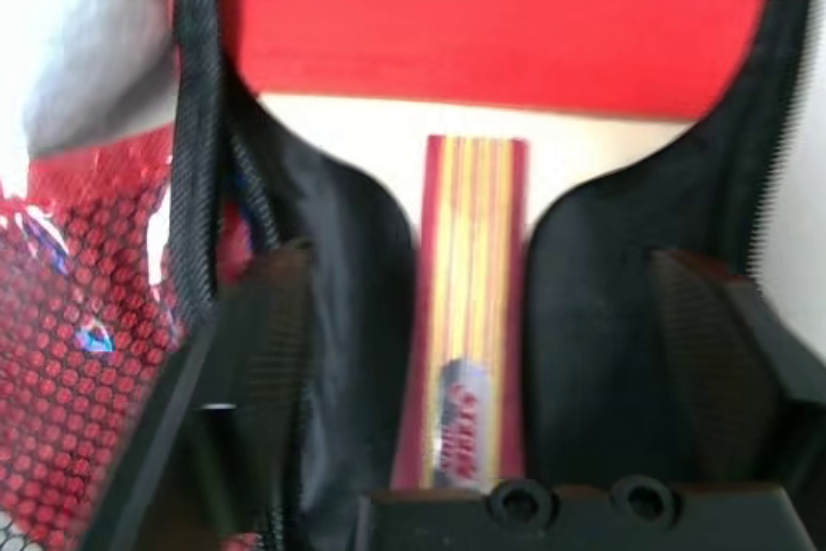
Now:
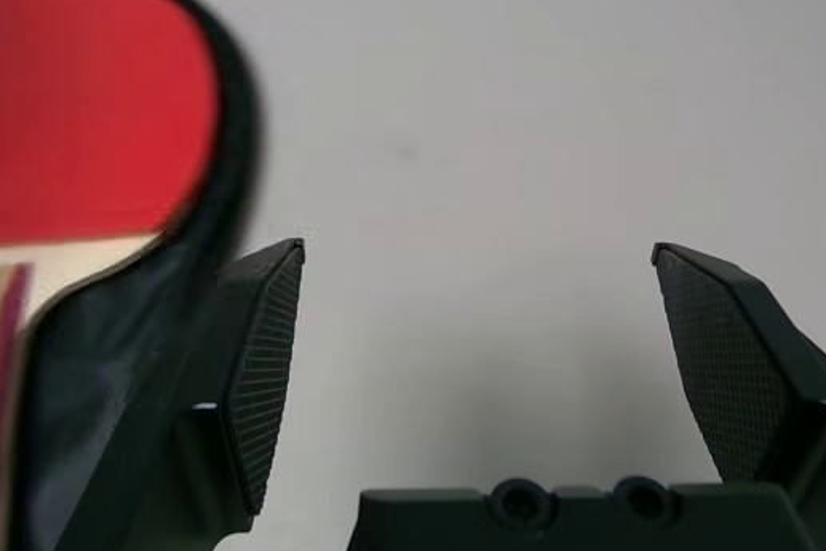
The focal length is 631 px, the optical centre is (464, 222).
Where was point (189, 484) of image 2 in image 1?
on the gripper
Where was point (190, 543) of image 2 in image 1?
on the gripper
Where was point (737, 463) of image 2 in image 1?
on the gripper
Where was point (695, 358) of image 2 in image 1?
on the gripper
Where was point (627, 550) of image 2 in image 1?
on the gripper
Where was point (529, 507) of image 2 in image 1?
on the gripper
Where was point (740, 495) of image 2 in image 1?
on the gripper
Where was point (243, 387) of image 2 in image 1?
on the gripper
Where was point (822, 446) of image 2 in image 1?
on the gripper
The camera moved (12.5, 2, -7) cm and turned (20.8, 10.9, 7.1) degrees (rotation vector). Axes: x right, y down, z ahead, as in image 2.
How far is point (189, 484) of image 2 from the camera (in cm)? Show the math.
In image 1: it moves with the camera, so can't triangulate
Depth by eye ≈ 7.7 cm
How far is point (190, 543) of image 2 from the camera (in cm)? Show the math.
In image 1: it moves with the camera, so can't triangulate
Depth by eye ≈ 7.7 cm
